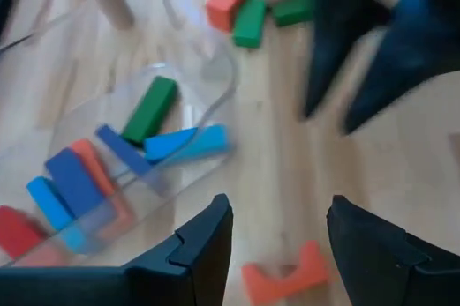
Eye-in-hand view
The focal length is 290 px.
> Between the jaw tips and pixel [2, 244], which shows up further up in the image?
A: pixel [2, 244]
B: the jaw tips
B
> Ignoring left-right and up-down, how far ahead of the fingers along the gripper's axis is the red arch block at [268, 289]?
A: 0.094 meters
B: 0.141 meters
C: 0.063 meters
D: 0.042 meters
C
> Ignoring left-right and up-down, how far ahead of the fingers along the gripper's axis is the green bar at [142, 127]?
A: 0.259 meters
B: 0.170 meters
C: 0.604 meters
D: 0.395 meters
B
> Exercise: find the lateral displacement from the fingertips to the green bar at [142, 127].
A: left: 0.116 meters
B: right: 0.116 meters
A
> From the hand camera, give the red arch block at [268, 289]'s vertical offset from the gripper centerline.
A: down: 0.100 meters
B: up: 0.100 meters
A
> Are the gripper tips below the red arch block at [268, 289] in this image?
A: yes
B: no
B
